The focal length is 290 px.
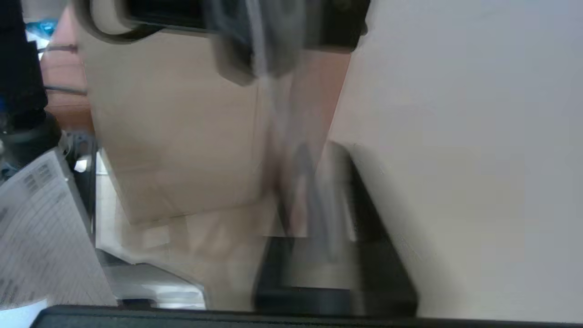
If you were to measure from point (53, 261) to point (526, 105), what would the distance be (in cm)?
41.5

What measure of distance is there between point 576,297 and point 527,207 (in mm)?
65

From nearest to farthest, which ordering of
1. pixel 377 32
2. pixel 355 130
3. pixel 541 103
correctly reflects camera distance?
pixel 541 103, pixel 377 32, pixel 355 130

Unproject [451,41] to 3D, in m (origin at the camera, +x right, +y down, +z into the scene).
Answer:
(0.140, -0.110, 0.253)

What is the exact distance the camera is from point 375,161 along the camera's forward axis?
0.393 metres

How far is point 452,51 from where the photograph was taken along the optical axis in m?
0.254

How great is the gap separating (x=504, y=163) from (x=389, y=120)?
143 mm

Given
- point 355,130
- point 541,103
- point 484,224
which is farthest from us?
point 355,130

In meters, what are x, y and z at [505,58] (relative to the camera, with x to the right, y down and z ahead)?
(0.159, -0.081, 0.213)

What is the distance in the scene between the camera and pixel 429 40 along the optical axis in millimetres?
275

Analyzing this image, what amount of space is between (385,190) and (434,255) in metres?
0.100

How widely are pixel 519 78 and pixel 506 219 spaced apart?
111mm

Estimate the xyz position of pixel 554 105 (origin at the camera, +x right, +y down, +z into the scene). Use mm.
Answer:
(174, -41, 189)

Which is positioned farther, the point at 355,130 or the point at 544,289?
the point at 355,130

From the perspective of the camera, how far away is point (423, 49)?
28.3cm

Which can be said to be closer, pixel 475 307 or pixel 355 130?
pixel 475 307

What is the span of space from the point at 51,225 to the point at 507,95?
0.404 metres

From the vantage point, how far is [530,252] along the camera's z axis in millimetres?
220

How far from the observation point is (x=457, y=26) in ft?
0.802

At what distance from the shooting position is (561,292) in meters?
0.205

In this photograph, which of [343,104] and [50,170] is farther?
[343,104]

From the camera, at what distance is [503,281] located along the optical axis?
24.6cm

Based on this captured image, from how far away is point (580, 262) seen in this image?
192 mm
